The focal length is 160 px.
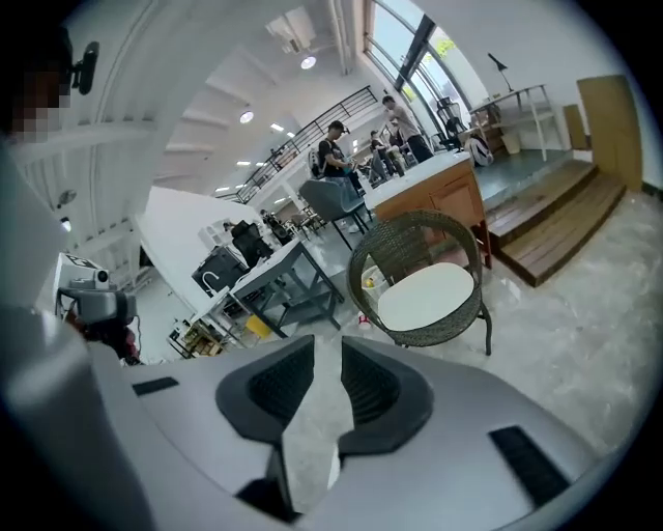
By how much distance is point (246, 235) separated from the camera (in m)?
2.19

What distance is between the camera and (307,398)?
88.4 centimetres

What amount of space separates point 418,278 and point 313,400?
102.2 centimetres

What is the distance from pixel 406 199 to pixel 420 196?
0.236 feet

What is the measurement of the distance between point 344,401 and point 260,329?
137.8 centimetres

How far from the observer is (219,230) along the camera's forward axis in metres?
3.30

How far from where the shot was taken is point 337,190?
1148 mm

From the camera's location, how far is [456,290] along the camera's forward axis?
498 millimetres

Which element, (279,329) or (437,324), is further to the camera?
(279,329)

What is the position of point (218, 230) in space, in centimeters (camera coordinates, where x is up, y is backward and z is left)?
(80.1, -328.2, 272.1)

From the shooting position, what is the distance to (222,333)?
2184mm

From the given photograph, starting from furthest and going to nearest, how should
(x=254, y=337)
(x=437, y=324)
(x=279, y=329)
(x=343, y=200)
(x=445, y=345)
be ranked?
(x=254, y=337) > (x=279, y=329) > (x=343, y=200) > (x=445, y=345) > (x=437, y=324)

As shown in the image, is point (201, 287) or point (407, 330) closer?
point (407, 330)

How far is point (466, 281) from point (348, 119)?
20.931 feet

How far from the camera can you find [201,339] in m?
2.34

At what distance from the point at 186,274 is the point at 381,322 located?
2.95 metres

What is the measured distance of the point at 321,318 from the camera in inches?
60.02

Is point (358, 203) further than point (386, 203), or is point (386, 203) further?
point (358, 203)

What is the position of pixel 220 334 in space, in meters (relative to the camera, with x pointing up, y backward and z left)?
(-1.238, -2.258, 1.916)

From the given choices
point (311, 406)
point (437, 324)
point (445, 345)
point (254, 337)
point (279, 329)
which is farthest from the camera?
point (254, 337)

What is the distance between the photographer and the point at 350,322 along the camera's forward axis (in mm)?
1288

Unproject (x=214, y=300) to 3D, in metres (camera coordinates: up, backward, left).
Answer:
(-0.465, -1.694, 1.459)

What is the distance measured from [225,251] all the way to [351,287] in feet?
8.03
